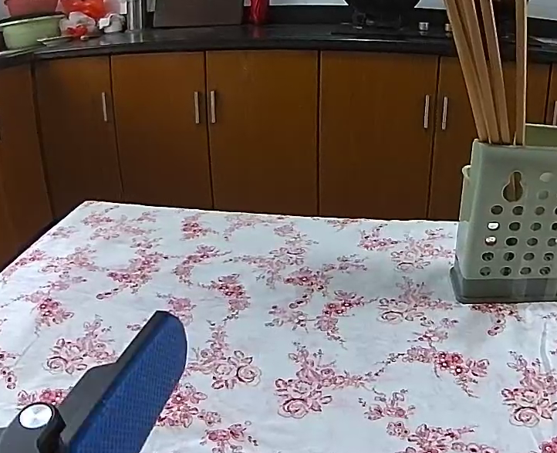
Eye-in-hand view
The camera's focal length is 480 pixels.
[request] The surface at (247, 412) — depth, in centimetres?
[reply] approx. 28.4 cm
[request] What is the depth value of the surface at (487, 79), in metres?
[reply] approx. 0.274 m
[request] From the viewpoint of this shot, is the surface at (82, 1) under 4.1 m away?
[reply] yes
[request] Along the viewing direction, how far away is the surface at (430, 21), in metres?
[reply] approx. 1.564 m
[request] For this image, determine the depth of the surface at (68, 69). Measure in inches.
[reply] approx. 62.2 in
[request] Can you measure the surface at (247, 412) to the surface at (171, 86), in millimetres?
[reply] approx. 1416 mm
